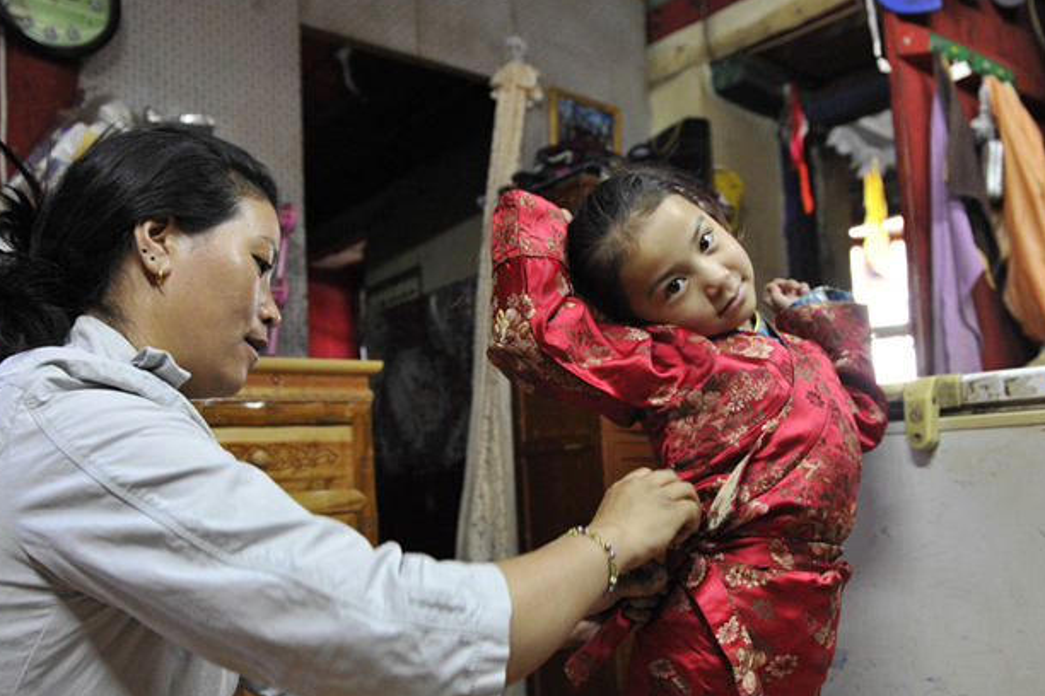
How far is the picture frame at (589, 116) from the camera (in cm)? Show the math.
Endpoints: (549, 120), (620, 120)
Physical size ≈ 30.8 cm
Size in the image = 620 - 549 = 71 px
Focal length ≈ 810 px
Depth = focal length * physical size / size in the image = 810 * 30.8 / 71 = 351.4 cm
